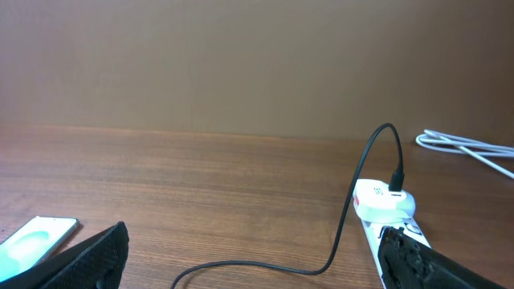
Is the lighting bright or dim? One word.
Dim
Sideways and up-down adjustment to point the claw at the spot located at 33,239 (centimetres)? Roughly is fine.
In the wrist camera view, aligning the jaws with the spot located at 33,239 takes a move of 28 cm to the left and 17 cm down.
Along the direction of approach, how far does the spot located at 33,239 lie ahead of the tips (centimetres)? Roughly is fine.
Ignoring sideways offset, the spot located at 33,239 is ahead of the fingertips along the gripper's axis by 17 cm.
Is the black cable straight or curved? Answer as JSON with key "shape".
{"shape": "curved"}
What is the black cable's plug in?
The plug is in the top of a white device.
Robot, how far forward along the gripper's pointing direction is the spot located at 384,204 from your fingertips (centimetres)? Roughly is fine.
The approach-axis offset between the TCP and the spot located at 384,204 is 19 cm.
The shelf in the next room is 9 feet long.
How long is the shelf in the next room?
The shelf in the next room is 9 feet long.
How big is the sideways gap from the hand to the spot located at 384,204, and which way (centimetres)? Roughly is fine.
The side offset from the fingertips to the spot located at 384,204 works out to 16 cm to the right.
